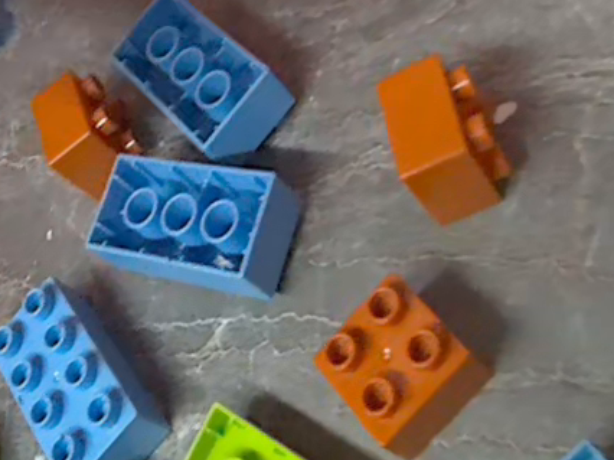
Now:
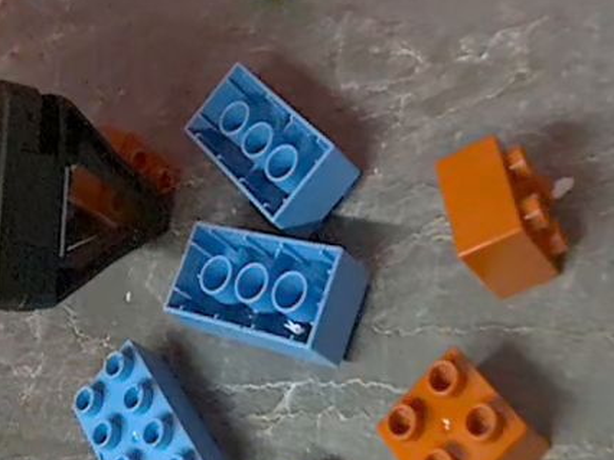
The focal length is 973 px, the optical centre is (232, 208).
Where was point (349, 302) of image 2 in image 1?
[282, 232]
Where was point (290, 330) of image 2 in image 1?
[220, 262]
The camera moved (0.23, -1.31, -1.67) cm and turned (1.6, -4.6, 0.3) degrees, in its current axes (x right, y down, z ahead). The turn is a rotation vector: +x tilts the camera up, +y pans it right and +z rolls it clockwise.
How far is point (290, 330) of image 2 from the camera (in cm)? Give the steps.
Same point in image 1: (220, 262)
Lens distortion: small, but non-square pixels can throw off triangulation
Estimated depth ≈ 32.2 cm
